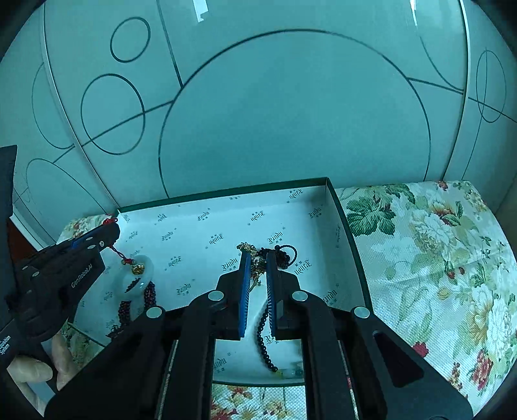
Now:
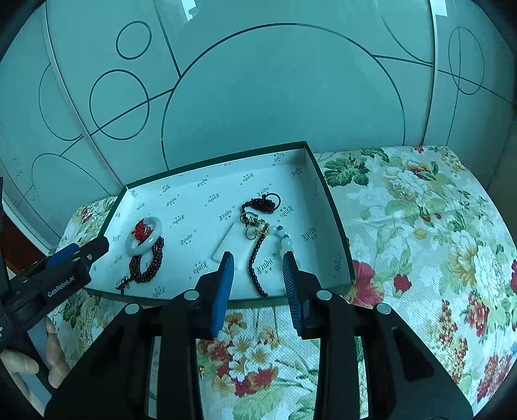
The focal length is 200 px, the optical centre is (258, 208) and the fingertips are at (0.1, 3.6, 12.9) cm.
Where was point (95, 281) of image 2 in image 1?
[84, 319]
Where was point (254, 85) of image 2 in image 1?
[270, 103]
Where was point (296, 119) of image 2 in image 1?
[314, 144]
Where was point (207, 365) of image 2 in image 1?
out of view
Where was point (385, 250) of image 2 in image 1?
[407, 316]
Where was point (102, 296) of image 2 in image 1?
[90, 339]
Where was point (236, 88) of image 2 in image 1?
[247, 105]
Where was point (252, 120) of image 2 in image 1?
[265, 144]
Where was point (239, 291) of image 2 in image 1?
[245, 361]
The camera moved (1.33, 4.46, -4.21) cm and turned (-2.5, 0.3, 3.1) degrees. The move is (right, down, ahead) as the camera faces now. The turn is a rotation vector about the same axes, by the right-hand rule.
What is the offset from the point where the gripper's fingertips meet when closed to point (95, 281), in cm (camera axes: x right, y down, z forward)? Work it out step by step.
Same point in image 1: (84, 319)
Lens distortion: too large to triangulate
Depth: about 20.1 cm
Right of the camera: about -23.6 cm
Down from the camera: about 10.6 cm
From the fingertips = (right, down, depth) - fingertips = (-23.6, 10.6, 20.1) - (0.1, 3.6, 12.9) = (-23.7, 7.0, 7.2) cm
Would closing now pinch that exact spot? no
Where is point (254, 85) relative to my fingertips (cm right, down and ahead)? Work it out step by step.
Same point in image 1: (270, 103)
Lens distortion: too large to triangulate
Depth: about 26.5 cm
Right of the camera: about -0.6 cm
Down from the camera: about -18.9 cm
From the fingertips = (right, down, depth) - fingertips = (-0.6, -18.9, 26.5) - (0.1, 3.6, 12.9) = (-0.7, -22.5, 13.6) cm
Would closing now pinch that exact spot? no
